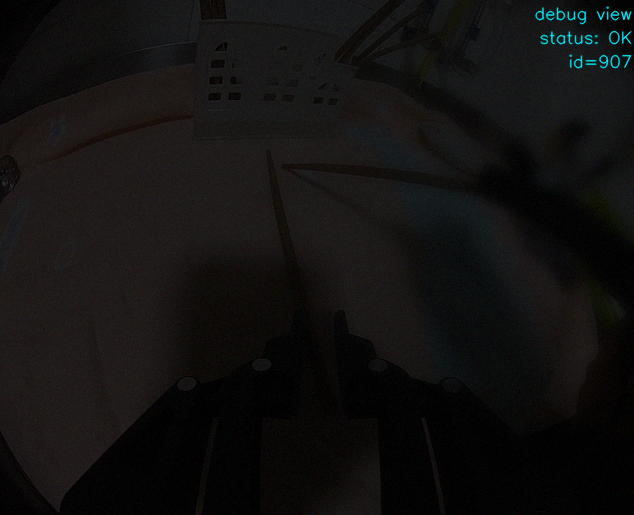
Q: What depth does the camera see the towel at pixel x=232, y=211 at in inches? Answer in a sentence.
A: Along the camera's viewing axis, the towel at pixel x=232, y=211 is 6.8 inches out.
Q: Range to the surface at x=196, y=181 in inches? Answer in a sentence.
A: The depth at the surface at x=196, y=181 is 7.3 inches.
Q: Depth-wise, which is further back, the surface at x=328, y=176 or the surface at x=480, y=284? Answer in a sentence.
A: Of the two, the surface at x=328, y=176 and the surface at x=480, y=284, the farther is the surface at x=328, y=176.
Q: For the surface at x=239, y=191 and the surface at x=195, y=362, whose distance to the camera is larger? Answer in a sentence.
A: Checking the surface at x=239, y=191 against the surface at x=195, y=362, the farther from the camera turns out to be the surface at x=239, y=191.
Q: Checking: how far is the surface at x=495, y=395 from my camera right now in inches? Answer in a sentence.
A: The image puts the surface at x=495, y=395 at a depth of 4.9 inches.
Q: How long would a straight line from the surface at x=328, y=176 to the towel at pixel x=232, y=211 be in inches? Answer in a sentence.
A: The surface at x=328, y=176 and the towel at pixel x=232, y=211 sit about 4.3 inches from each other.
